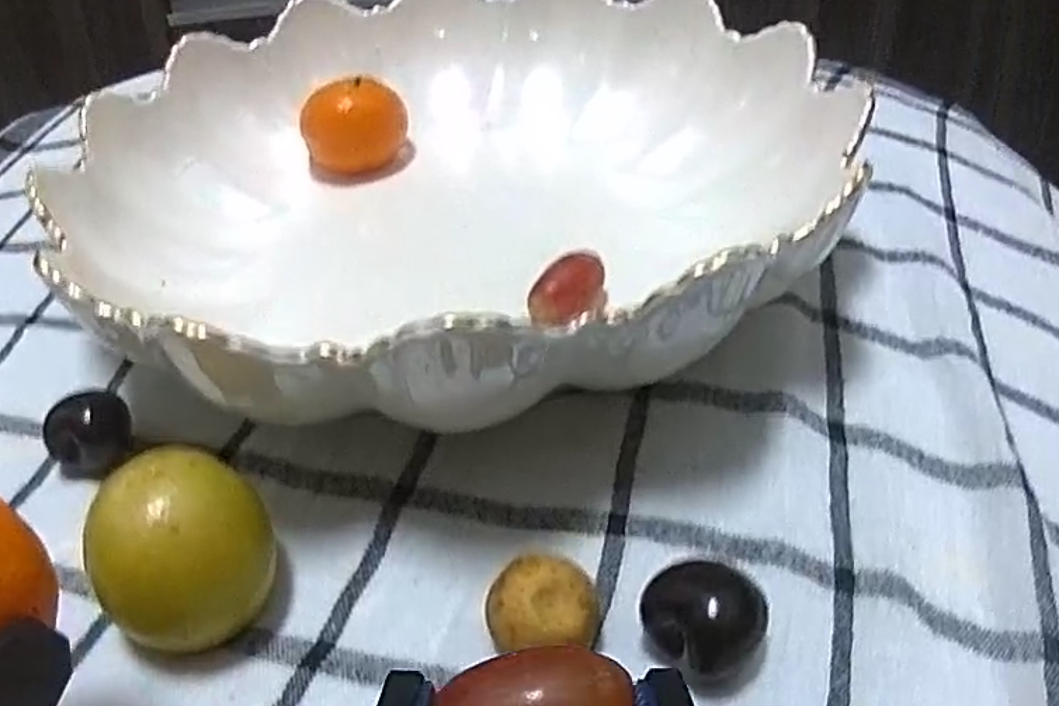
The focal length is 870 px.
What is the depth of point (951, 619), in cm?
19.2
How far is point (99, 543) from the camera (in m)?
0.18
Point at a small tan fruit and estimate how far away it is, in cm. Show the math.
Location: (545, 601)
Edge pixels: (483, 605), (600, 597)
Size in pixels = sqrt((600 - 483)^2 + (605 - 597)^2) = 117 px
Real size ≈ 2.6 cm
Distance = focal length * real size / size in pixels = 870 * 2.6 / 117 = 19.3 cm
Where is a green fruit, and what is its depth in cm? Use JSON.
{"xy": [180, 549], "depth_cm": 17.9}
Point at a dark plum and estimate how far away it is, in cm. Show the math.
Location: (704, 608)
Edge pixels: (652, 579), (754, 654)
Size in pixels = sqrt((754 - 652)^2 + (654 - 579)^2) = 127 px
Real size ≈ 2.8 cm
Distance = focal length * real size / size in pixels = 870 * 2.8 / 127 = 19.2 cm
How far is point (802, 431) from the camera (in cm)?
23.8
